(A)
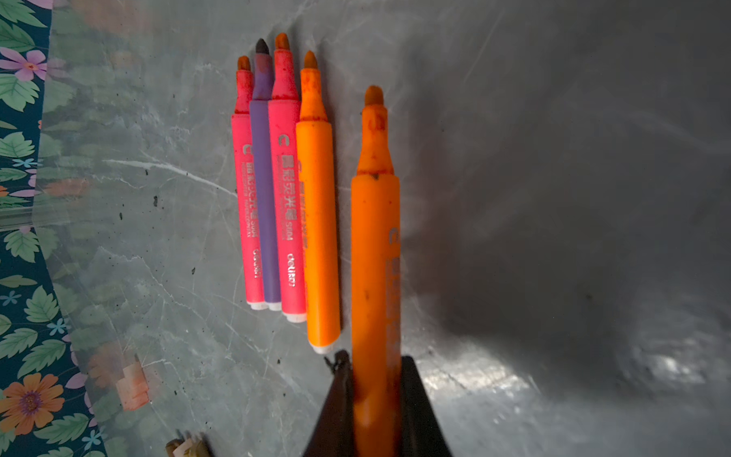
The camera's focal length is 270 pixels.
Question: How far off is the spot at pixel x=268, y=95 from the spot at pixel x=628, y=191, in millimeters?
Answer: That's roughly 139 mm.

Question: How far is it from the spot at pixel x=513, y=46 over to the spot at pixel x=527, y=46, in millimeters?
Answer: I get 4 mm.

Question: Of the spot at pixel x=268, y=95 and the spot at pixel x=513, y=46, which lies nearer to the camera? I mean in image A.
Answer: The spot at pixel x=513, y=46 is in front.

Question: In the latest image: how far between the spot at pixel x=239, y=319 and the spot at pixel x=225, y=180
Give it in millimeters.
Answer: Around 92 mm.

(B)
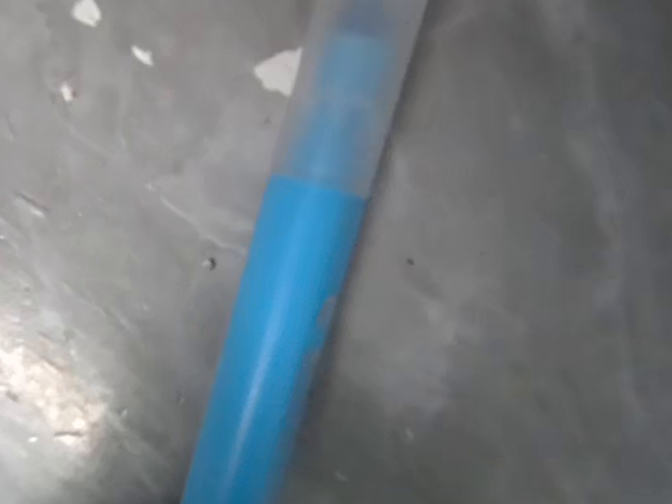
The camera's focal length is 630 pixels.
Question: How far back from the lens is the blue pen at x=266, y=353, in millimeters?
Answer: Maybe 93 mm.

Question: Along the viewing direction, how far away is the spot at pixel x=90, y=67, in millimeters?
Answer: The spot at pixel x=90, y=67 sits about 99 mm away.

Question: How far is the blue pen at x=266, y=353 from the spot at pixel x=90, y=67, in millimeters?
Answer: ~52 mm

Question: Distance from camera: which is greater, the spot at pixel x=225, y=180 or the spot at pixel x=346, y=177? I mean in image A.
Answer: I'd go with the spot at pixel x=225, y=180.

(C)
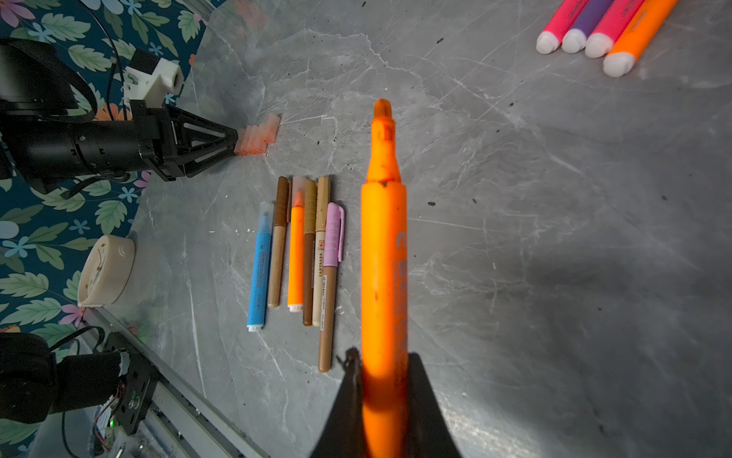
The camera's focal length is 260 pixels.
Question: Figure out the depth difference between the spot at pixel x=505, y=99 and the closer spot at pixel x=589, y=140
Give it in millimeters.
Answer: Roughly 35 mm farther from the camera.

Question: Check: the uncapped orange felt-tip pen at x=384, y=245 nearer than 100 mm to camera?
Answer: Yes

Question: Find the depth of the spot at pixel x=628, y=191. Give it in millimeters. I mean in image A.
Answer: It's about 73 mm away.

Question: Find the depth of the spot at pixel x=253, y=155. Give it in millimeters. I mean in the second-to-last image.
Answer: About 104 mm.

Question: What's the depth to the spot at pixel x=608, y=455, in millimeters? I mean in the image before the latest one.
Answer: It's 116 mm away.

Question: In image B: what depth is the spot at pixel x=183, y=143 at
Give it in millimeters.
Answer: It's about 103 mm away.

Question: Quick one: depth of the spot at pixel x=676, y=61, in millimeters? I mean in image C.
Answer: Somewhere near 147 mm.

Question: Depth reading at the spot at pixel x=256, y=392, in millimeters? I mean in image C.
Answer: Depth: 249 mm.

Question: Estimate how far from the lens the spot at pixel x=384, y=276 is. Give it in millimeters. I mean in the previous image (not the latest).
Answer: Estimated at 109 mm.

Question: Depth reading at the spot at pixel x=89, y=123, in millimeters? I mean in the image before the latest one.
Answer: Looks like 100 mm.

